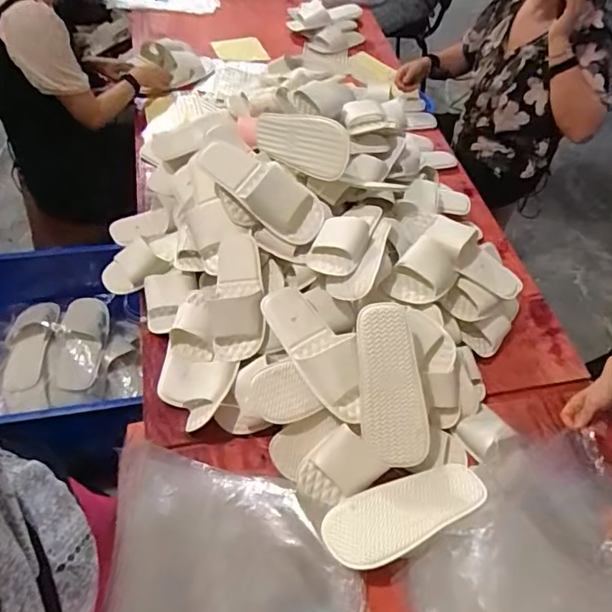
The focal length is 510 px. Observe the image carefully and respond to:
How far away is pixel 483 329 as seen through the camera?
3.638ft

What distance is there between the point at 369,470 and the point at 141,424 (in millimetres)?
432

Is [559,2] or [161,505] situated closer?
[161,505]

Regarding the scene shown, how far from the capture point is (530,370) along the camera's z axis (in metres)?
1.131

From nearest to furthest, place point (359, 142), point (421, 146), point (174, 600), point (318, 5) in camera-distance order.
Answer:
point (174, 600) → point (359, 142) → point (421, 146) → point (318, 5)

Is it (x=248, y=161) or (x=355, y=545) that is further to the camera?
(x=248, y=161)

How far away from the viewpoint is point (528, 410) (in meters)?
1.078

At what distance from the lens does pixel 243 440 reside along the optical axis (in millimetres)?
959

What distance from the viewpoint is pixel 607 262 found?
2.261m

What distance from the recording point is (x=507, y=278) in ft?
3.660

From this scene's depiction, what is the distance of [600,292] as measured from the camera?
2.185 metres

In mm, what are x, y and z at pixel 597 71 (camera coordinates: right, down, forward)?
(775, -625, 1357)

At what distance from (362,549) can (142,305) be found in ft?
2.189

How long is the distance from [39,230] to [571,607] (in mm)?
1806

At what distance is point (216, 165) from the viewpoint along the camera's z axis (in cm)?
100.7

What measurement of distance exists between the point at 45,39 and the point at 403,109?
1.080m

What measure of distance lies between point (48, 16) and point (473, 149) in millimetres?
1317

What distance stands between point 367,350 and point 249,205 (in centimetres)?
37.2

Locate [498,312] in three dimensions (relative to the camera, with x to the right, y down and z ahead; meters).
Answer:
(0.419, 0.013, 1.109)

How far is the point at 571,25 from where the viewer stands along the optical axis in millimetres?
1292

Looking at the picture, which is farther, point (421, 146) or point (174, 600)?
point (421, 146)

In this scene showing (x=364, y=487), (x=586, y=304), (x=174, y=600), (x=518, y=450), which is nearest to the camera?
(x=174, y=600)

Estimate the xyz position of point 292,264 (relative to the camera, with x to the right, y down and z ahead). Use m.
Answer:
(-0.028, -0.083, 1.035)
